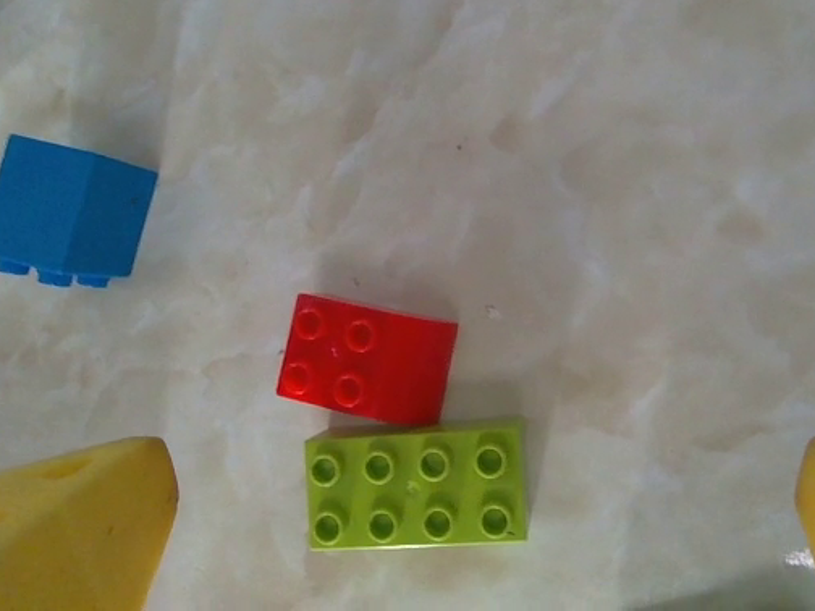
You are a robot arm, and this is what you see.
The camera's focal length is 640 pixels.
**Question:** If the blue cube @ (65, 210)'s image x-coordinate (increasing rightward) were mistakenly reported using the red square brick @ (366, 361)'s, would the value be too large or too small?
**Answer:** too large

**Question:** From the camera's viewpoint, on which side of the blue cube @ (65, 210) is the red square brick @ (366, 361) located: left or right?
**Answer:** right

